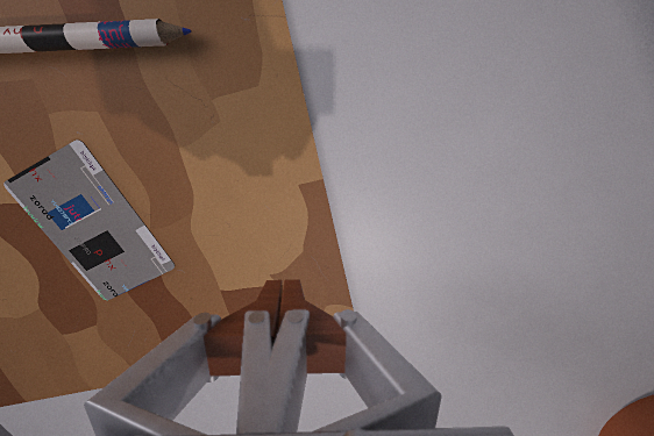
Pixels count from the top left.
**What translation of the gripper, in its own frame, lands the fingertips on the card, in m? Use a full sentence.**
To land the fingertips on the card, translate the gripper 0.115 m left, 0.003 m up and 0.063 m forward.

**which direction should the robot hand go, and how much, to face the pen straight on
Give it in m. Use a full sentence.**
Aligning the claw with the pen in the gripper frame takes 0.098 m left and 0.094 m up.

**Are my fingertips within 0.3 m of the spot at (651,227)? (yes/no)**
yes

**How far is the spot at (384,213) from the fingertips, broken down into sideways, up-down and forward-back, in m? Use a full sentence.**
The displacement from the fingertips to the spot at (384,213) in the end-effector frame is 0.053 m right, 0.006 m up and 0.063 m forward.

